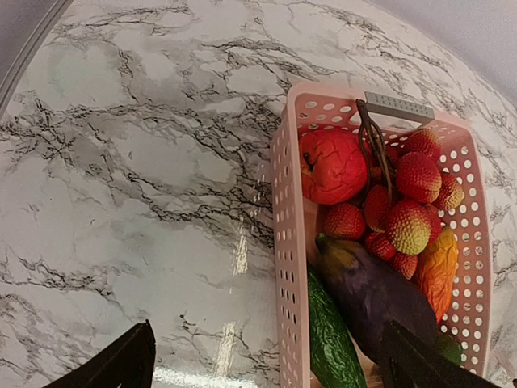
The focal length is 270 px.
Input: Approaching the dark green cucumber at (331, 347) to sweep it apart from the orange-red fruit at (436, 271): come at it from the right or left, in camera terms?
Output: Right.
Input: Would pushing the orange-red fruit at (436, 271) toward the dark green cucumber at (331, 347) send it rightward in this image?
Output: No.
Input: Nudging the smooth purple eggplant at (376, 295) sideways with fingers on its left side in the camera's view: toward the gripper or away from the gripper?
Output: Away from the gripper.
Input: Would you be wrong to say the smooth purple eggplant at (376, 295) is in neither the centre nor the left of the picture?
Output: No.
